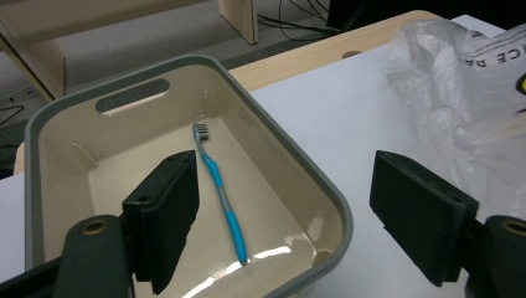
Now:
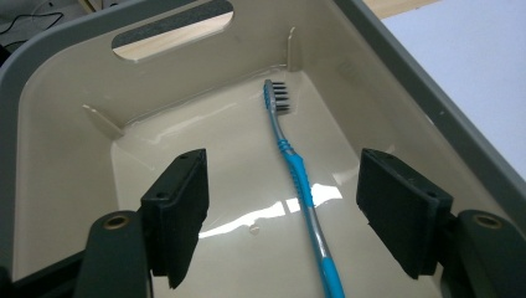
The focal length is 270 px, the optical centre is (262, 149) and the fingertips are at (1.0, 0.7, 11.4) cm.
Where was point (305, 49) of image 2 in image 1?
[216, 104]
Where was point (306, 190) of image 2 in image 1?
[218, 179]
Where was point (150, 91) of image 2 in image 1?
[118, 135]
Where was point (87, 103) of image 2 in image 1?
[76, 142]
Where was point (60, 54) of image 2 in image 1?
[63, 111]
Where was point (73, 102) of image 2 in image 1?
[67, 141]
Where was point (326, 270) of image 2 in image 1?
[229, 216]
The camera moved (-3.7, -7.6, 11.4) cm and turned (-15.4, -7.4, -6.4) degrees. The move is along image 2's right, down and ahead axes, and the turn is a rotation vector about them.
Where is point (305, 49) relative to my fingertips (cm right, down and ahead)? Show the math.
Same point in image 1: (216, 104)
Lens distortion: small
With the camera's turn undone = (216, 104) rotated by (15.4, 7.4, 6.4) degrees = (259, 22)
Parallax in x = 259 - 305 = -46 px
Pixels from centre = 259 - 262 = -3 px
Depth = (focal length · move right - pixels from centre · move ahead) / parallax = (270 · (-3.7) - (-3) · 11.4) / (-46) = (-999 - (-34.2)) / (-46) = -964.8 / (-46) = 21.0 cm
Right of the camera = (x - centre x) · depth / focal length = (305 - 262) · 21.0 / 270 = 3.3 cm
Down from the camera = (y - centre y) · depth / focal length = (49 - 149) · 21.0 / 270 = -7.8 cm
Offset = (right, down, depth) - fingertips = (3.3, -7.8, 21.0) - (1.0, 0.7, 11.4) = (2.3, -8.5, 9.6) cm
Between the fingers? no
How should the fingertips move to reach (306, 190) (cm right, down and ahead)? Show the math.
Same point in image 1: (218, 179)
Lens distortion: small
With the camera's turn undone = (218, 179) rotated by (15.4, 7.4, 6.4) degrees = (254, 103)
Parallax in y = 103 - 190 = -87 px
Pixels from centre = 103 - 149 = -46 px
Depth = (focal length · move down - pixels from centre · move ahead) / parallax = (270 · (-7.6) - (-46) · 11.4) / (-87) = (-2052 - (-524.4)) / (-87) = -1527.6 / (-87) = 17.6 cm
Right of the camera = (x - centre x) · depth / focal length = (306 - 262) · 17.6 / 270 = 2.9 cm
Down from the camera = (y - centre y) · depth / focal length = (190 - 149) · 17.6 / 270 = 2.7 cm
Offset = (right, down, depth) - fingertips = (2.9, 2.7, 17.6) - (1.0, 0.7, 11.4) = (1.9, 2.0, 6.2) cm
Between the fingers? no
